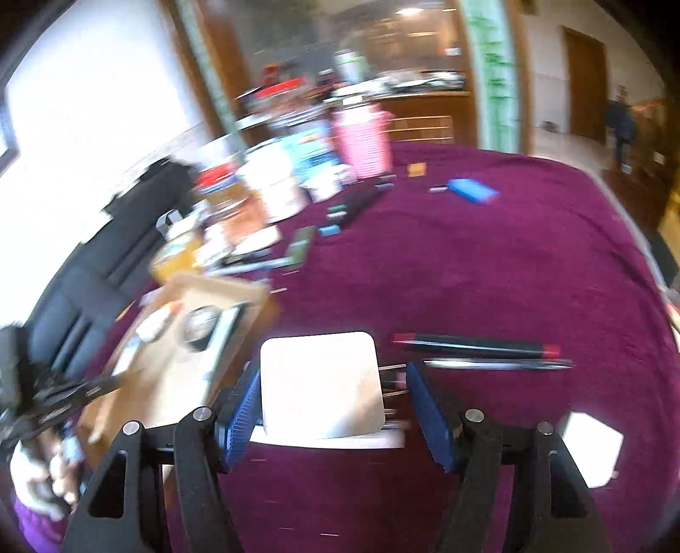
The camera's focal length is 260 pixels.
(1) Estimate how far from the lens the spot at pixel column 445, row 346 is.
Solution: It's 20.3 centimeters away.
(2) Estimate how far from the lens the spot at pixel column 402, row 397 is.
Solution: It's 19.6 centimeters away.
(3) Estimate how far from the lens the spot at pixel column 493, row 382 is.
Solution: It's 18.1 centimeters away.
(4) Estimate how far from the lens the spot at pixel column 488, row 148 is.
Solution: It's 96.7 centimeters away.
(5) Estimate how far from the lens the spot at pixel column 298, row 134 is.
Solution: It's 40.2 centimeters away.
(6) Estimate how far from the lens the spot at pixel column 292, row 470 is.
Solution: It's 17.4 centimeters away.
